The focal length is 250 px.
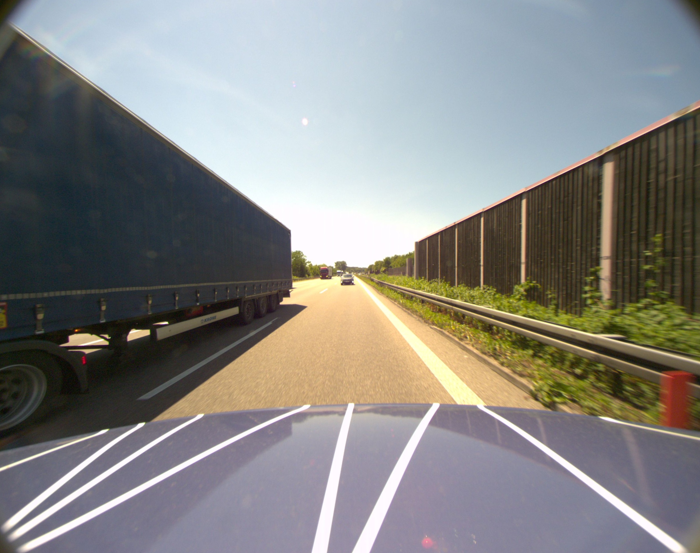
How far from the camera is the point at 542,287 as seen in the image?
5514 millimetres

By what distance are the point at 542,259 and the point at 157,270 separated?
7587mm

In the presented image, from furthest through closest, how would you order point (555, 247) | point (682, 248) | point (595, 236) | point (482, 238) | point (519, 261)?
point (482, 238)
point (519, 261)
point (555, 247)
point (595, 236)
point (682, 248)

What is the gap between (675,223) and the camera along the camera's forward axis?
319 cm

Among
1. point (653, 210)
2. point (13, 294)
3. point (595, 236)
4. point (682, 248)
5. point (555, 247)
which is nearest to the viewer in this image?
point (13, 294)

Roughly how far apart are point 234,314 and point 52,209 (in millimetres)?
4648

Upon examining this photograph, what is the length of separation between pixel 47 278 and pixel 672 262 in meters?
7.47

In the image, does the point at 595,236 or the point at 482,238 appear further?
the point at 482,238

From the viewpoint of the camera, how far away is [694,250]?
3.02 m

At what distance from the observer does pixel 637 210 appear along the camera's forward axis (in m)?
3.63

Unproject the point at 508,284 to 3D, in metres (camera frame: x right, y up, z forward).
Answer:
(4.27, -0.23, 6.75)

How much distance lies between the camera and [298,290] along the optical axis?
996 inches

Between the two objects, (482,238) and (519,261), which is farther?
(482,238)

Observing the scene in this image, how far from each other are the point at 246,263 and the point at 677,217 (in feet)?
28.7

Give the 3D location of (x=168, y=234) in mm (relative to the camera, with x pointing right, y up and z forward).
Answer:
(-3313, 759, 4600)

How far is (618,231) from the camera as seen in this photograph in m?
3.90

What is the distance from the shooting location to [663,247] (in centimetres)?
332

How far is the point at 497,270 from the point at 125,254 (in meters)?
8.31

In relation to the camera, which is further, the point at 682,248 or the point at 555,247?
the point at 555,247

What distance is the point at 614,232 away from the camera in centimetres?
396

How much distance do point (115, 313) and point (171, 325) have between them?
2092 mm

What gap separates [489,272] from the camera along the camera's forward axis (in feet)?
25.2

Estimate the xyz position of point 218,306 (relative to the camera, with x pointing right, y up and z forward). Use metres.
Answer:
(-3.23, -0.75, 6.18)
